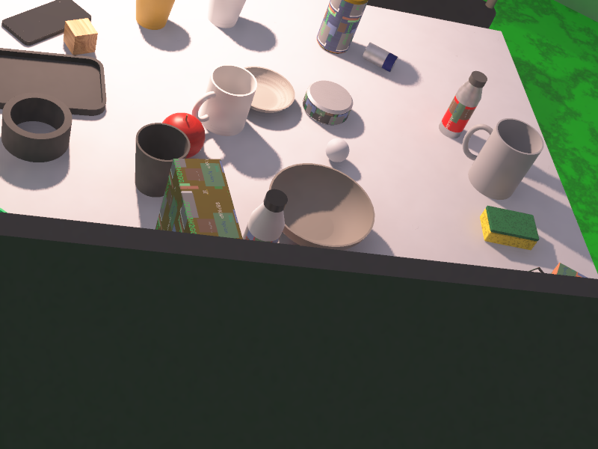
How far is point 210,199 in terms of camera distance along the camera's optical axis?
893mm

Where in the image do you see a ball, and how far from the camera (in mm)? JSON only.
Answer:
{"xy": [337, 150], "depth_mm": 1435}

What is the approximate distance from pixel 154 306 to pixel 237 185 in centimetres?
72.2

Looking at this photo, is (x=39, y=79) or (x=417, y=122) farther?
(x=417, y=122)

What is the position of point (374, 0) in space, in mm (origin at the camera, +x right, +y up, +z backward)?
(220, 650, -2534)

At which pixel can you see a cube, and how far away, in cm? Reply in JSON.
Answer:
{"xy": [80, 36], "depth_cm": 142.9}

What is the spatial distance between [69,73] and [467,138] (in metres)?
0.679

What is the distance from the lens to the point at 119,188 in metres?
1.289

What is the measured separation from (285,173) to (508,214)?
39.2 centimetres

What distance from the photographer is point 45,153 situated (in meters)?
1.268

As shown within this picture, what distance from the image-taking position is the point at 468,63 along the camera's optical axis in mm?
1778

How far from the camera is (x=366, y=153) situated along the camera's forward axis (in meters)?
1.502

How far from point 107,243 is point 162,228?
372mm

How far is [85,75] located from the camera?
1.423 metres

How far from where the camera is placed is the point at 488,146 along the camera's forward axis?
4.857 feet

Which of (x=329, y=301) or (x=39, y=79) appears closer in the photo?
(x=329, y=301)

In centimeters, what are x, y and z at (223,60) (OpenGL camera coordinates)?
(-13.5, 29.3, -155.7)

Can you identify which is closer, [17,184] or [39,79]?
[17,184]

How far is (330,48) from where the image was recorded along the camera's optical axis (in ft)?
5.428
